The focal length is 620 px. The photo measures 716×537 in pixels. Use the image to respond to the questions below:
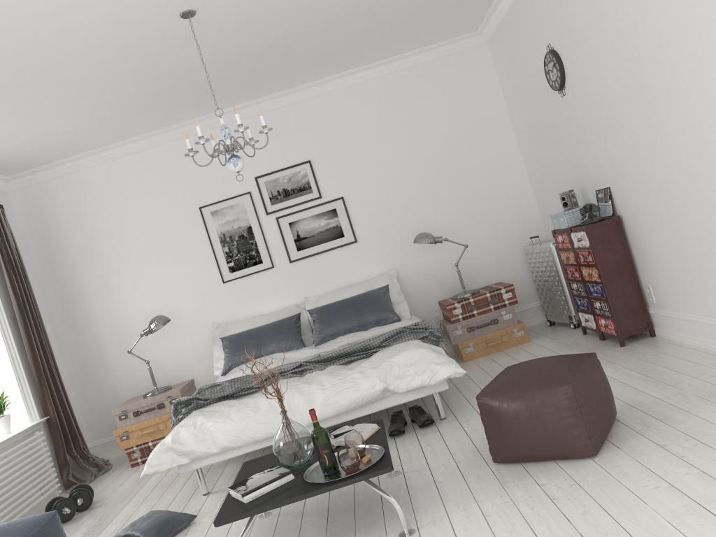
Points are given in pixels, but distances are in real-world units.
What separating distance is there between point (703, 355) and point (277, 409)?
8.82ft

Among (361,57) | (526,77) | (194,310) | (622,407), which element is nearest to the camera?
(622,407)

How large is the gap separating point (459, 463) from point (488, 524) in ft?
2.36

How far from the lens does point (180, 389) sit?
5.64m

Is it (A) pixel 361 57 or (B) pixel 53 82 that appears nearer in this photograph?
(B) pixel 53 82

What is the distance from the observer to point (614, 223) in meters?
4.56

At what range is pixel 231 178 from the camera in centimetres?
631

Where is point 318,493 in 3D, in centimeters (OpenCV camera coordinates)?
(-17, 97, 267)

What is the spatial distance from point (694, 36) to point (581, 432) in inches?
81.5

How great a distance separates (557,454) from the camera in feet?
9.62

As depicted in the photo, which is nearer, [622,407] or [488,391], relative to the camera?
[488,391]

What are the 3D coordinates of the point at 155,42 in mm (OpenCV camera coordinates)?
(-1379, -1541, 4224)

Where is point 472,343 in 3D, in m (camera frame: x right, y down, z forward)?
(1.04, 0.69, 5.66)

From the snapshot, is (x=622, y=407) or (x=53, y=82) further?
(x=53, y=82)

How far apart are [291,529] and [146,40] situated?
3.22 metres

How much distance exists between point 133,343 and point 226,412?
264 cm

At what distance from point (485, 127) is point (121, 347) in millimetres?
4347

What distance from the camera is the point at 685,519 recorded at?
218cm

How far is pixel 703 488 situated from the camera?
2.34m

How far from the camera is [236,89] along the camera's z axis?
5.72 metres

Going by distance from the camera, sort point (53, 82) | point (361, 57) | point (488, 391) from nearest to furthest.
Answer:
point (488, 391), point (53, 82), point (361, 57)

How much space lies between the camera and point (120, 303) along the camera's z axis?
249 inches

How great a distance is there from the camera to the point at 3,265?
564 cm
